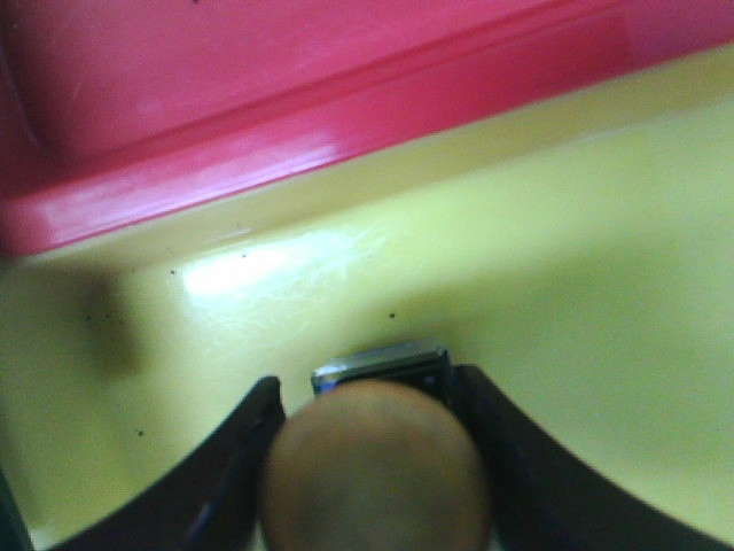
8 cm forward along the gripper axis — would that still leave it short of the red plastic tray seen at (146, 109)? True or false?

False.

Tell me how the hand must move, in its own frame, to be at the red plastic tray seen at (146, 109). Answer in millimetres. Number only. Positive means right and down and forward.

(-64, -55, 65)

